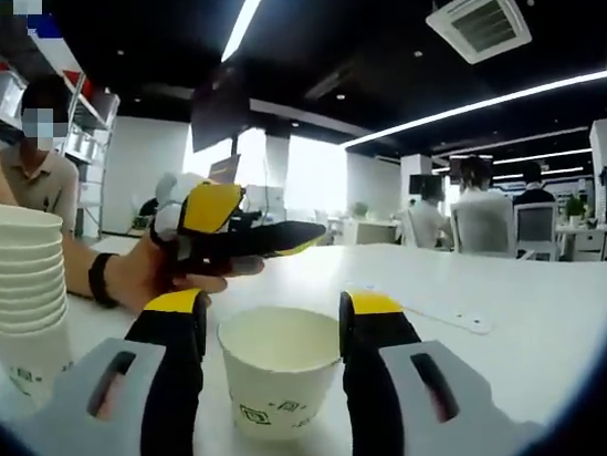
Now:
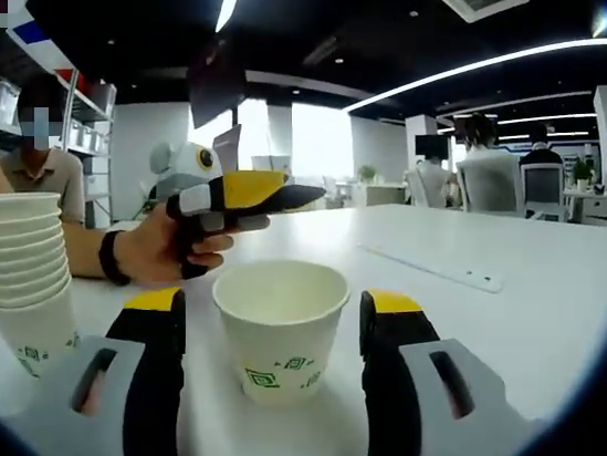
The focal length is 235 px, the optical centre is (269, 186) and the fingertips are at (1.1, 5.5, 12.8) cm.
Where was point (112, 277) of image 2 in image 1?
[99, 299]
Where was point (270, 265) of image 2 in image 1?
[270, 312]
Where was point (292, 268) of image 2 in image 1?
[291, 319]
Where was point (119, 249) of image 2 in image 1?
[110, 273]
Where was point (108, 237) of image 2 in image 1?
[100, 258]
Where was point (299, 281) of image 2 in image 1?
[297, 331]
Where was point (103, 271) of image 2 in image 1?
[91, 292]
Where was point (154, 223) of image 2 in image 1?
[144, 250]
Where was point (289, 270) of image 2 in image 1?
[288, 321]
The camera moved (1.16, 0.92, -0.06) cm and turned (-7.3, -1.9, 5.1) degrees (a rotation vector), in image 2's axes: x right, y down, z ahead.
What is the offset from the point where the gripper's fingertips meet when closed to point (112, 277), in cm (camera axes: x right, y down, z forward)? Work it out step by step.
Same point in image 1: (99, 299)
Lens distortion: too large to triangulate
Estimated depth ≈ 23.3 cm
Right of the camera ≈ -20.0 cm
Down from the camera ≈ 11.6 cm
From the fingertips = (right, down, depth) - fingertips = (-20.0, 11.6, 23.3) - (1.1, 5.5, 12.8) = (-21.1, 6.1, 10.5) cm
If I closed now, would that point be between the fingertips? no
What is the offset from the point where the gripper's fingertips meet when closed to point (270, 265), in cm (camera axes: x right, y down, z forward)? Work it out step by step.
Same point in image 1: (270, 312)
Lens distortion: too large to triangulate
Estimated depth ≈ 13.4 cm
Right of the camera ≈ 0.1 cm
Down from the camera ≈ 4.7 cm
From the fingertips = (right, down, depth) - fingertips = (0.1, 4.7, 13.4) - (1.1, 5.5, 12.8) = (-1.0, -0.8, 0.6) cm
If I closed now, would that point be between the fingertips? maybe
